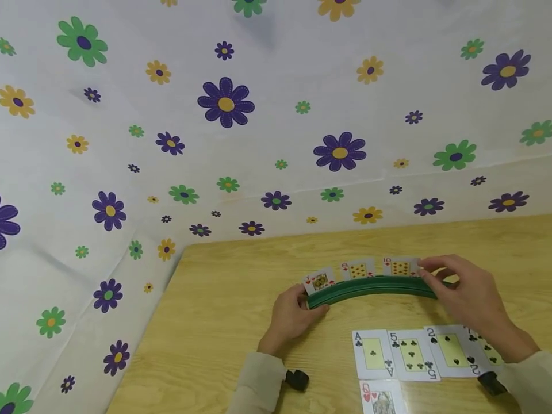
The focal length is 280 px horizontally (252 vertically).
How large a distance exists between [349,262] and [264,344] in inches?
8.78

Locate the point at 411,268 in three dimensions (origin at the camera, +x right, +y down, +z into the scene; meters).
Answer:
(0.248, 0.124, 0.517)

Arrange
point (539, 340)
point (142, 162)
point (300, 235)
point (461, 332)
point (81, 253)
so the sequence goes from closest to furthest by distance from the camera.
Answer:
point (539, 340) → point (461, 332) → point (81, 253) → point (142, 162) → point (300, 235)

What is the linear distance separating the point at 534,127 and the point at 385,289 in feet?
1.336

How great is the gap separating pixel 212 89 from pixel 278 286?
18.90 inches

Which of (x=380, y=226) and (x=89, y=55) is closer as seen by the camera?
(x=89, y=55)

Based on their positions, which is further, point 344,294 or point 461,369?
point 344,294

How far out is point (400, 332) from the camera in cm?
51.1

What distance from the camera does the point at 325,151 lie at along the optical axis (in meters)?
0.551

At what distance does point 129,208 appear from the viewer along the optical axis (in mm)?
694

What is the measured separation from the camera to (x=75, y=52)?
1.502 feet

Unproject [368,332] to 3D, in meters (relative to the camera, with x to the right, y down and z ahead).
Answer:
(0.172, 0.260, 0.529)

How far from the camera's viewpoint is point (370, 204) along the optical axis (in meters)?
0.651

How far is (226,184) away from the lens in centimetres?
64.6

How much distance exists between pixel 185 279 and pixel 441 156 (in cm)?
67.9

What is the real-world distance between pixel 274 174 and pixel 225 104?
0.188 m

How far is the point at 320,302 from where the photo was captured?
0.587 meters

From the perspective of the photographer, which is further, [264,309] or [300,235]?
[300,235]

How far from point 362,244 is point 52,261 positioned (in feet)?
2.071

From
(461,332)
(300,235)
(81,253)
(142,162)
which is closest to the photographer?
(461,332)

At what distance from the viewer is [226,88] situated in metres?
0.475

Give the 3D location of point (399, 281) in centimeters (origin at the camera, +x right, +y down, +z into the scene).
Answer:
(25.0, 16.9, 57.5)

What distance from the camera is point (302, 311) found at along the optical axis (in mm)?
543
